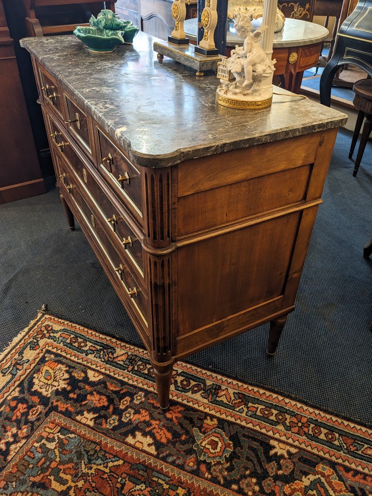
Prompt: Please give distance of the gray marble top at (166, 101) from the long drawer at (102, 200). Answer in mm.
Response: 472 mm

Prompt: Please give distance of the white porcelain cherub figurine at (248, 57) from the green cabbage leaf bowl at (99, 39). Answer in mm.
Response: 915 mm

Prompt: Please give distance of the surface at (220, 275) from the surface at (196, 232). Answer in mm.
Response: 226 mm

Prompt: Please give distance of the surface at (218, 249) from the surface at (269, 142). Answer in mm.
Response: 368 mm

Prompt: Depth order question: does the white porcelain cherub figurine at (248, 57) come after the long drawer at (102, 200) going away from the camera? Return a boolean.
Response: false

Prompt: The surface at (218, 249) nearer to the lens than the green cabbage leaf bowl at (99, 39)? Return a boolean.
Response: true

